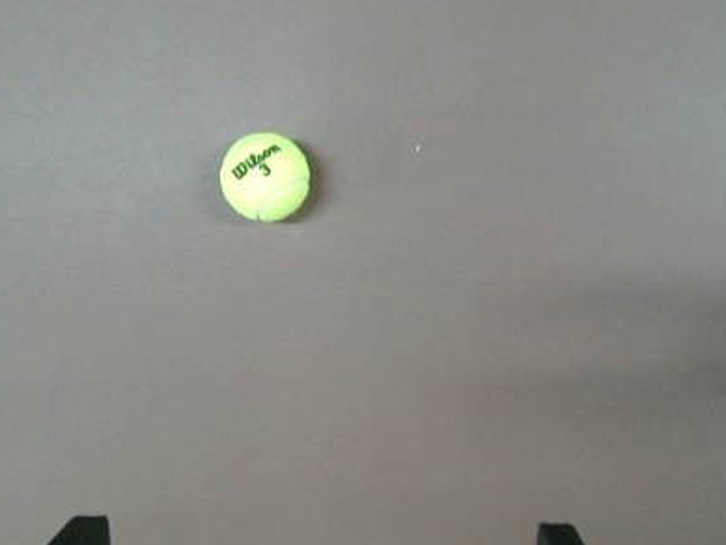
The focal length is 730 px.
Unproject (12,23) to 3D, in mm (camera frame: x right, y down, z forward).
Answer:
(-291, -207, 604)

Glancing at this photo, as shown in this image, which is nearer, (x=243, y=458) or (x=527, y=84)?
(x=527, y=84)

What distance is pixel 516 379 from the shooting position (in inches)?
23.83

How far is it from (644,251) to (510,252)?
4.31 inches

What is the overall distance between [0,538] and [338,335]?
36.2 centimetres

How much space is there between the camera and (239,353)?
61.7 centimetres

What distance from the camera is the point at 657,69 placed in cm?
57.5

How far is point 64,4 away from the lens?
59.9cm

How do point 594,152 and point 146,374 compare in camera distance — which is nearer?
point 594,152

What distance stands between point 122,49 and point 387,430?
1.269 feet

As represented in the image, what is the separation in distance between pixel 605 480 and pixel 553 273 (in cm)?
18.4

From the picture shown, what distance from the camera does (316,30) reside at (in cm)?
58.9

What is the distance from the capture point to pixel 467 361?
1.989 ft

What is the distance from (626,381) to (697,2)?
1.012 feet

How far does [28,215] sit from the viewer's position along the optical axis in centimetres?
61.8

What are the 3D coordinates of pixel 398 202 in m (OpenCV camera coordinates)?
(0.029, -0.057, 0.597)

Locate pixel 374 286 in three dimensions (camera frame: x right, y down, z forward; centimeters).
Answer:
(1.0, 1.2, 60.5)

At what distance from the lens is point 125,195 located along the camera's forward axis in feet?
2.00

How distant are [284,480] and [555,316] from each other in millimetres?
271

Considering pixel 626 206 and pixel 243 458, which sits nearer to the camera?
pixel 626 206

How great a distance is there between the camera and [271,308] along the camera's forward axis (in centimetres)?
61.2
